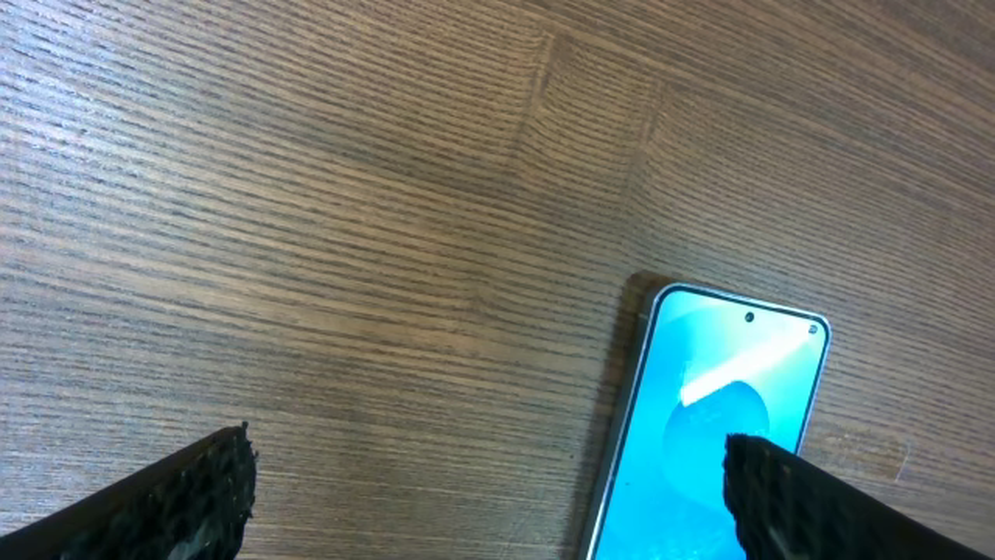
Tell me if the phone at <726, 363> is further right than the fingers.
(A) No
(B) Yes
(B)
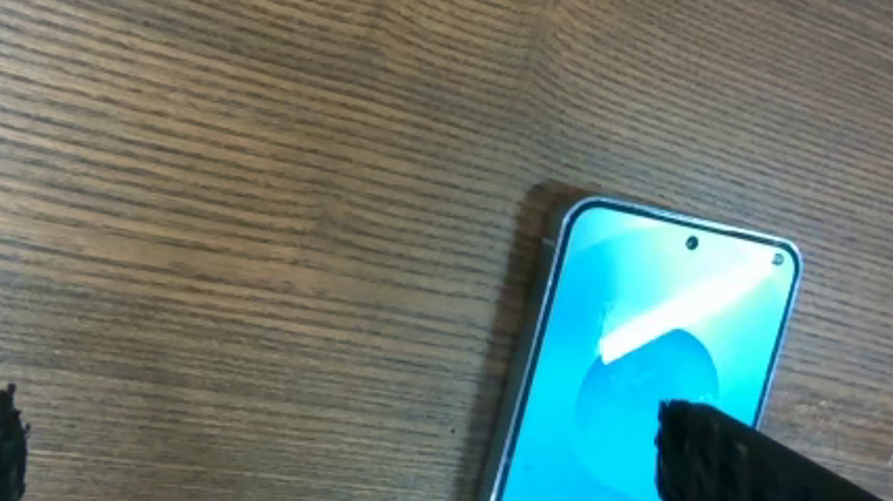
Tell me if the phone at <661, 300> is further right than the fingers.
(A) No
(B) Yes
(B)
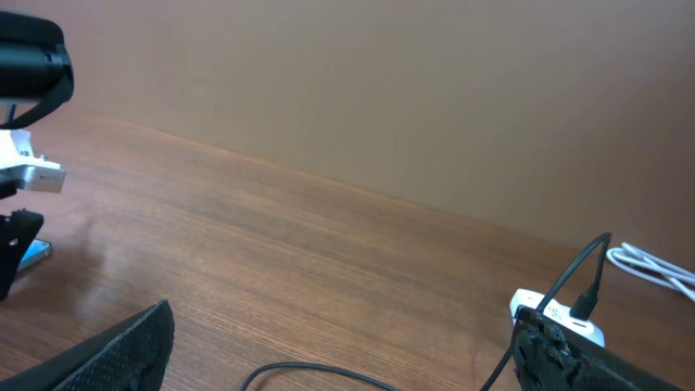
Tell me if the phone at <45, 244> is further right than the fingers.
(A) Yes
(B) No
(B)
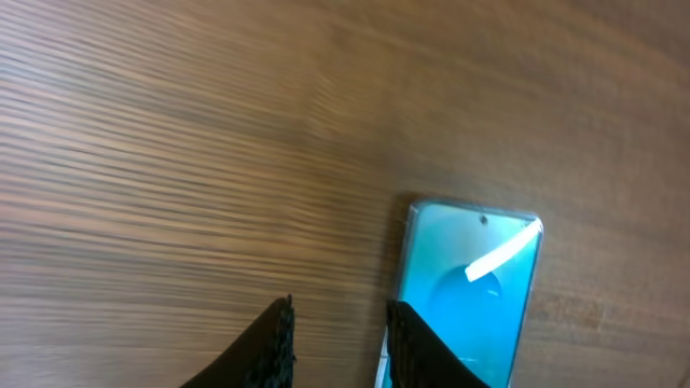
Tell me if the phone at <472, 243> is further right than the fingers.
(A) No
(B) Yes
(B)
